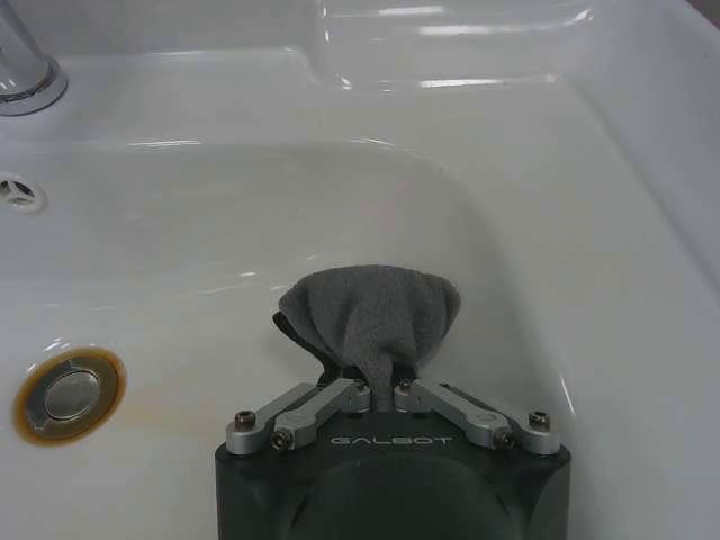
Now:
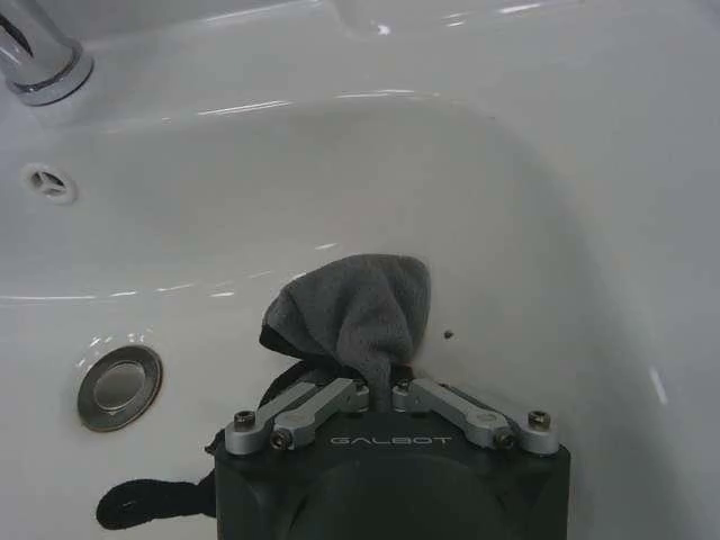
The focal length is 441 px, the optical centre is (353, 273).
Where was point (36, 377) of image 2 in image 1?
out of view
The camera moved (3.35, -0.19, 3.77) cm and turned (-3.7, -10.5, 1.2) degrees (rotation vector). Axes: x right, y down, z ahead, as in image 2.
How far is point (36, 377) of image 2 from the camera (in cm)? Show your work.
In image 1: out of view, so can't triangulate
Depth by eye ≈ 30.1 cm
